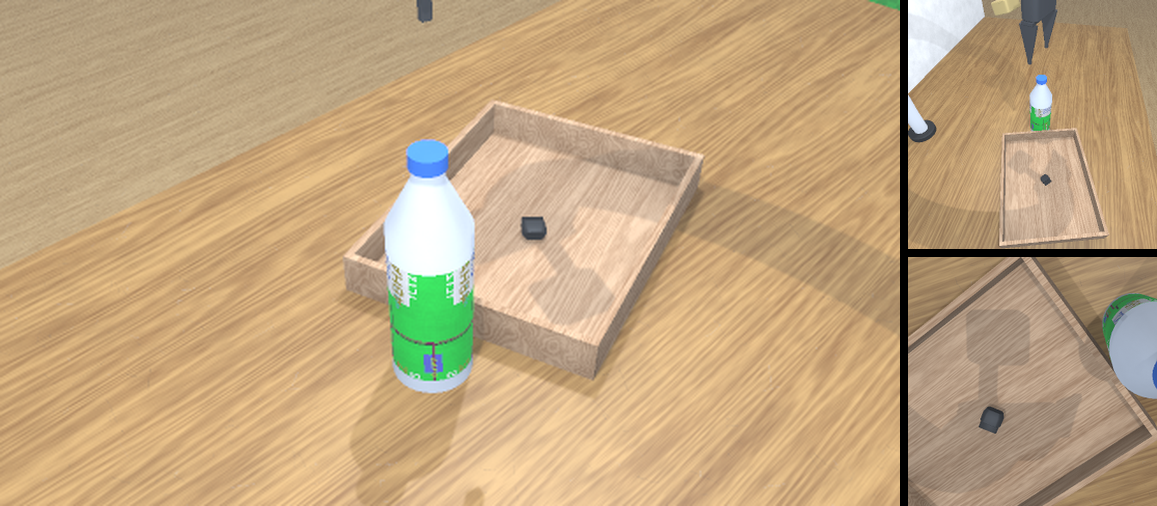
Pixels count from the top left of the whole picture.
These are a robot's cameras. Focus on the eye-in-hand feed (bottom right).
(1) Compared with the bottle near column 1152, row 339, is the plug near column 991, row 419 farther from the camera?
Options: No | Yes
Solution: Yes
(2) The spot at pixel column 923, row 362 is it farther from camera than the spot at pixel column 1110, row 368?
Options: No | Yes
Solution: Yes
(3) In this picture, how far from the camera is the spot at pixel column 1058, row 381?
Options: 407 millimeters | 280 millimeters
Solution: 407 millimeters
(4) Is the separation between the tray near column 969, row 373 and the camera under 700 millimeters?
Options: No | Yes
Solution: Yes
